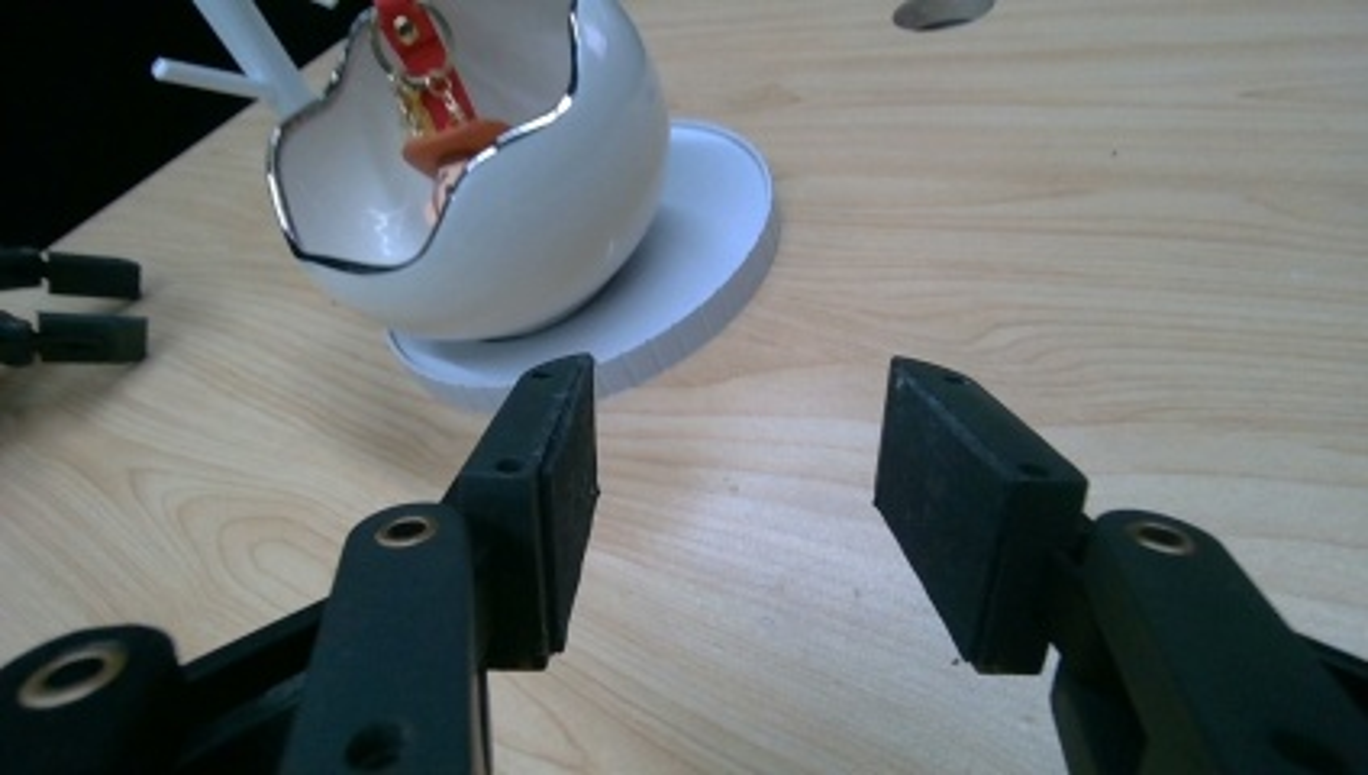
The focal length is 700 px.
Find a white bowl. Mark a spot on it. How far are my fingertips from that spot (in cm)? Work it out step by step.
Where the fingertips would meet: pixel (738, 428), depth ≈ 11.2 cm
White bowl: pixel (482, 276), depth ≈ 19.9 cm
Ahead = object depth - fingertip depth = 19.9 - 11.2 = 8.7 cm
Right of the fingertips ≈ -6.6 cm
Down from the fingertips ≈ -3.8 cm
Total distance = sqrt(ahead^2 + right^2 + down^2) = sqrt(8.7^2 + (-6.6)^2 + (-3.8)^2) = 11.6 cm
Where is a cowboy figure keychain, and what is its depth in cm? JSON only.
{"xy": [450, 134], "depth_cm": 23.5}
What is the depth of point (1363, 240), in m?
0.196
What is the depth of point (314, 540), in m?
0.233
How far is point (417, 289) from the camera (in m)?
0.201
